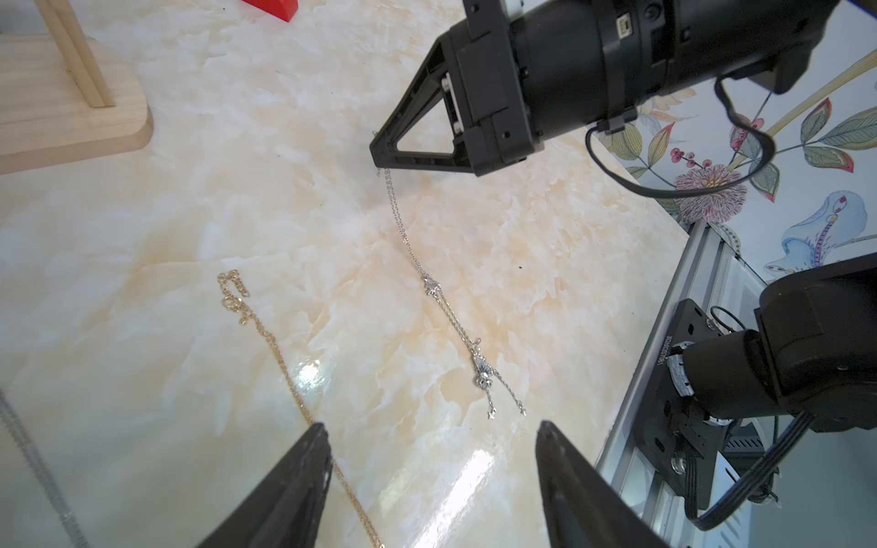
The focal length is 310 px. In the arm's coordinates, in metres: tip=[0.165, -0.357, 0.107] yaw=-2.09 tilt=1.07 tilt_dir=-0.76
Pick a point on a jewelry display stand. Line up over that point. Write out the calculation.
Jewelry display stand: pixel (74, 109)
Where the gripper would land: (366, 452)
Error right in the image ≈ -0.192 m
Error up in the image ≈ 0.160 m
Image right, in the arm's axes = (cos(yaw), sin(yaw)) = (cos(-2.09), sin(-2.09)) = (-0.496, -0.868)
Image up, in the arm's axes = (-sin(yaw), cos(yaw)) = (0.868, -0.496)
Move = error right * image right + error up * image up = -0.192 * (-0.496, -0.868) + 0.160 * (0.868, -0.496) = (0.234, 0.087) m
New position = tip + move = (0.165, -0.357) + (0.234, 0.087) = (0.399, -0.270) m
Distance to move = sqrt(0.234^2 + 0.087^2) = 0.250 m
Lined up to begin with (within 0.02 m)? 0.250 >= 0.02, so no
